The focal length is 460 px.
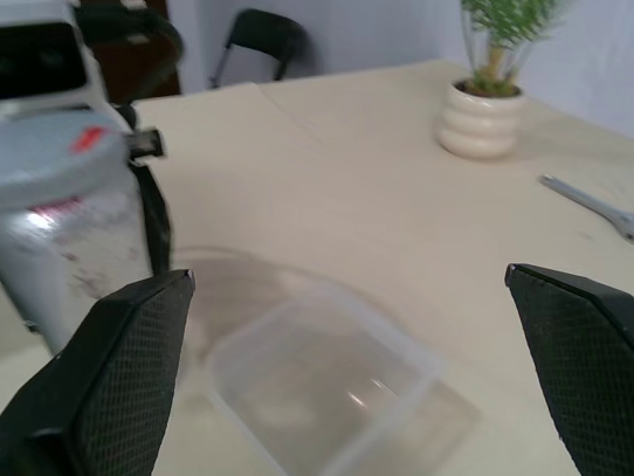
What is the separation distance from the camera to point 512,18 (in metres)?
0.480

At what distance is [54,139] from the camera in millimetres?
141

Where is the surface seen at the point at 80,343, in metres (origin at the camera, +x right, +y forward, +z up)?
(-0.034, 0.066, -0.015)

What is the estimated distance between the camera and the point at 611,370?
0.068 metres

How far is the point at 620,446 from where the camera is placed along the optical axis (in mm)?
66

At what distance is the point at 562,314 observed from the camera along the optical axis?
0.081 meters

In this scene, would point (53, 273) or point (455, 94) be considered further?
point (455, 94)

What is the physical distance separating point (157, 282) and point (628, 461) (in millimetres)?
82

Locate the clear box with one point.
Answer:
(322,390)

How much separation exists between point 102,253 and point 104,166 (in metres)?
0.029

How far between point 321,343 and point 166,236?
14.7cm

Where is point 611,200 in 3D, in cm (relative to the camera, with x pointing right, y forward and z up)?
(31.3, 48.6, 4.0)

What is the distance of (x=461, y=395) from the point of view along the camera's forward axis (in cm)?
28.7

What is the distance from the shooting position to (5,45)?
0.157 meters

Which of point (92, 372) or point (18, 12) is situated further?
point (18, 12)

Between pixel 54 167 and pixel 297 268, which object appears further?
pixel 297 268

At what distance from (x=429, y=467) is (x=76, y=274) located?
208mm

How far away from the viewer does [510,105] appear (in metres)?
0.523
